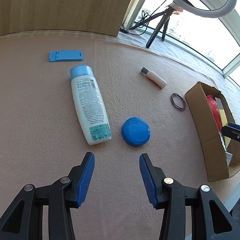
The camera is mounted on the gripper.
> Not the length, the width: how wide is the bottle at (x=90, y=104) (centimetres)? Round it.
5 cm.
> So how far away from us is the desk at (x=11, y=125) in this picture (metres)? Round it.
0.15 m.
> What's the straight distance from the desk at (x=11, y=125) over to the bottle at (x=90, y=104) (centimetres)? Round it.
13 cm.
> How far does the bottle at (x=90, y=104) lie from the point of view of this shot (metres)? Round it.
0.19 m.
